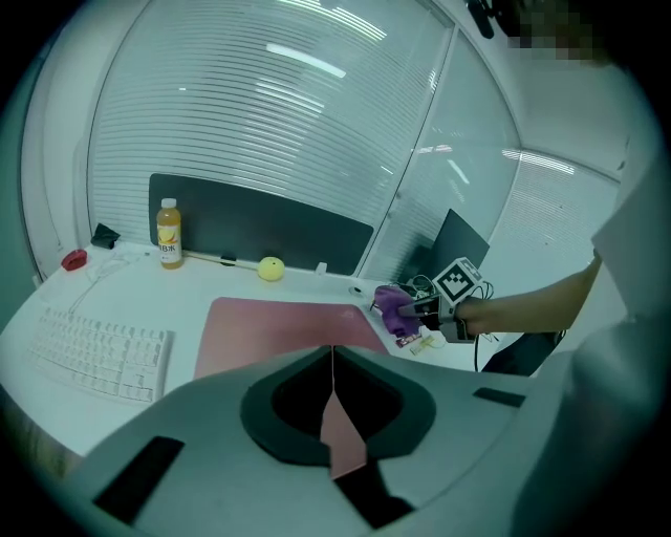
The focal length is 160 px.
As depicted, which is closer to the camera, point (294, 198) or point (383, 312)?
point (383, 312)

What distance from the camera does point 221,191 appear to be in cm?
36.9

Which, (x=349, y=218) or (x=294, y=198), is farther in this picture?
(x=349, y=218)

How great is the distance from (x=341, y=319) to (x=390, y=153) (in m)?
0.62

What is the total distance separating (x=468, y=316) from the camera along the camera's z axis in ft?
0.78

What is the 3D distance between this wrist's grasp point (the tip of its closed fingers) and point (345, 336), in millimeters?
312

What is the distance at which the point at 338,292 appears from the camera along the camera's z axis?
0.57 meters

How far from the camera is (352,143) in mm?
447

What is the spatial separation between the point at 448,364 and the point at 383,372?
0.56 m

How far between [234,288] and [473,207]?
1.35 metres

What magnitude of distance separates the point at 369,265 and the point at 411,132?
60.5 cm

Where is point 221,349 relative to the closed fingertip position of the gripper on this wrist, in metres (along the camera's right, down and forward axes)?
(-0.216, 0.097, 0.134)

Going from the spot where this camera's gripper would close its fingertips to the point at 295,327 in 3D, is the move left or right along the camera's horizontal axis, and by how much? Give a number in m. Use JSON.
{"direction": "left", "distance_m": 0.098}

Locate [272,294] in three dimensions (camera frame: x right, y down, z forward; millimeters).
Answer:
(-174, 70, 438)

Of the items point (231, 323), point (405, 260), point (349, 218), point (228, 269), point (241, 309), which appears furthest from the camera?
point (405, 260)

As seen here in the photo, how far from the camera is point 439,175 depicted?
0.61 meters

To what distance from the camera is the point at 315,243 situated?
0.56 m

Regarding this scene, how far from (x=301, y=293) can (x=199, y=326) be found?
0.30 meters

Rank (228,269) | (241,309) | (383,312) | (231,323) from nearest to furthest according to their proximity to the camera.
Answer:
1. (231,323)
2. (241,309)
3. (383,312)
4. (228,269)

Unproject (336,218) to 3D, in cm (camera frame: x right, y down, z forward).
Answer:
(1.2, -17.9, 53.3)

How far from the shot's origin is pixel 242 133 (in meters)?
0.33

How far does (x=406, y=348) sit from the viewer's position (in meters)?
0.42

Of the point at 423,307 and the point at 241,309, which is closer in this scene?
the point at 423,307

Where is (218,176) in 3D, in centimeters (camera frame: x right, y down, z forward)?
(-34.1, -28.0, 37.2)

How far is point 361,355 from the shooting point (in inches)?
3.44

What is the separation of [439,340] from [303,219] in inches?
26.13

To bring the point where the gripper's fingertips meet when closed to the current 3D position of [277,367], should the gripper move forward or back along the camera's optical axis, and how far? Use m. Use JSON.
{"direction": "back", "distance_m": 0.039}
